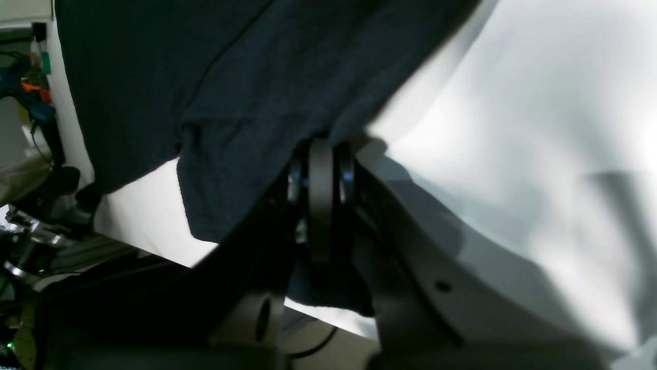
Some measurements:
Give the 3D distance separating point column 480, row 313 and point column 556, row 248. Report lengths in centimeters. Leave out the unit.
4.3

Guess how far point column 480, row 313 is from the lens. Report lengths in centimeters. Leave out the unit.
5.1

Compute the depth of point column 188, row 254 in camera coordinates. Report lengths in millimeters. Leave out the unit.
261

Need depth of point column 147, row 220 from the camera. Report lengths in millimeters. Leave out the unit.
324

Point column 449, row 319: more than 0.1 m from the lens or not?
Nope

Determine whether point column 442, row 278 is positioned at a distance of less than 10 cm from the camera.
Yep

